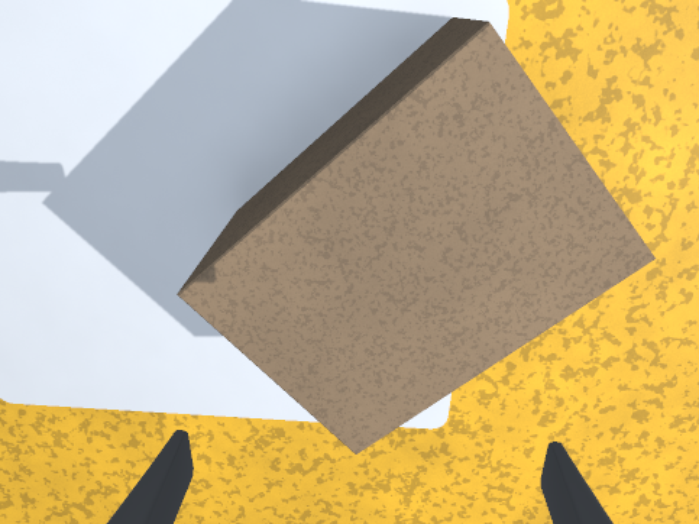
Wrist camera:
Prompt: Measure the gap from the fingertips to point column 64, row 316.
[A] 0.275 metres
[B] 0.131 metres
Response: [A] 0.275 metres

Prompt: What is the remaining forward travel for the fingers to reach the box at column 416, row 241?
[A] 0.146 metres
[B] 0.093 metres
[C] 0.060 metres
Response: [B] 0.093 metres

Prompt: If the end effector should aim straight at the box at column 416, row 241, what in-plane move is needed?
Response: right by 0.015 metres, up by 0.010 metres

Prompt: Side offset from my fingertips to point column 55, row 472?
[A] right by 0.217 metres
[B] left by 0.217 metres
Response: [B] left by 0.217 metres

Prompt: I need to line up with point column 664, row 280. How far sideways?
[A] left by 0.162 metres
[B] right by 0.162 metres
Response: [B] right by 0.162 metres

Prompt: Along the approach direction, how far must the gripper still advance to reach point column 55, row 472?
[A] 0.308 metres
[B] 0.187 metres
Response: [B] 0.187 metres

